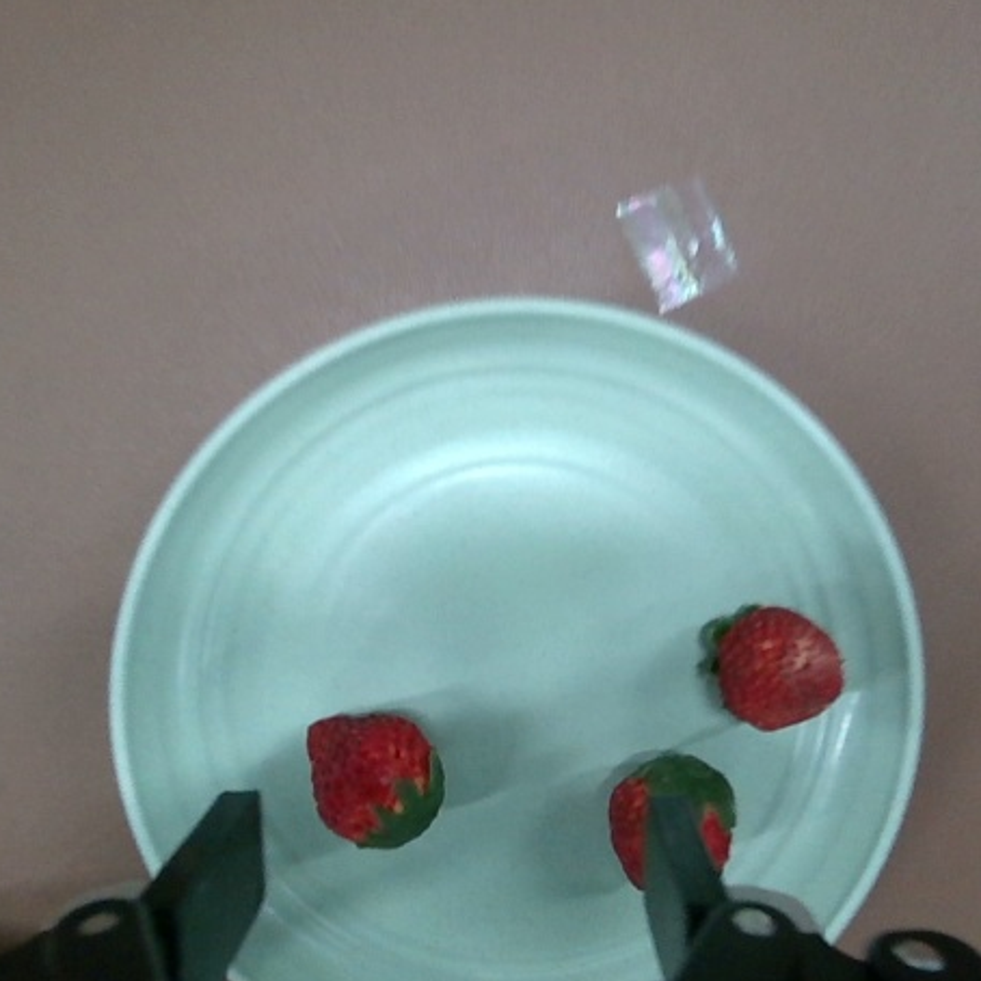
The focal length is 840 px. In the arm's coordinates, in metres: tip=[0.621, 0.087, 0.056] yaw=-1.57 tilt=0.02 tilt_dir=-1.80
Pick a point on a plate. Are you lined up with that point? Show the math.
Plate: pixel (478, 521)
Spot straight below the gripper: (463, 719)
Gap right in the picture ≈ 0.005 m
Gap up in the picture ≈ 0.054 m
Picture right, in the arm's axes = (cos(yaw), sin(yaw)) = (cos(-1.57), sin(-1.57)) = (0.001, -1.000)
Picture up, in the arm's axes = (-sin(yaw), cos(yaw)) = (1.000, 0.001)
Move = gap right · picture right + gap up · picture up = 0.005 · (0.001, -1.000) + 0.054 · (1.000, 0.001) = (0.054, -0.005) m
New position = tip + move = (0.621, 0.087) + (0.054, -0.005) = (0.675, 0.082) m
Distance to move = √(0.054² + (-0.005)²) = 0.054 m
Lined up (within 0.02 m)? 0.054 ≥ 0.02, so no
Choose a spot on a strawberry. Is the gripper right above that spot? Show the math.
Strawberry: pixel (377, 770)
Spot straight below the gripper: (463, 719)
Gap right in the picture ≈ -0.021 m
Gap up in the picture ≈ -0.004 m
Picture right, in the arm's axes = (cos(yaw), sin(yaw)) = (cos(-1.57), sin(-1.57)) = (0.001, -1.000)
Picture up, in the arm's axes = (-sin(yaw), cos(yaw)) = (1.000, 0.001)
Move = gap right · picture right + gap up · picture up = -0.021 · (0.001, -1.000) + (-0.004) · (1.000, 0.001) = (-0.004, 0.021) m
New position = tip + move = (0.621, 0.087) + (-0.004, 0.021) = (0.617, 0.108) m
Distance to move = √((-0.004)² + 0.021²) = 0.021 m
Lined up (within 0.02 m)? 0.021 ≥ 0.02, so no
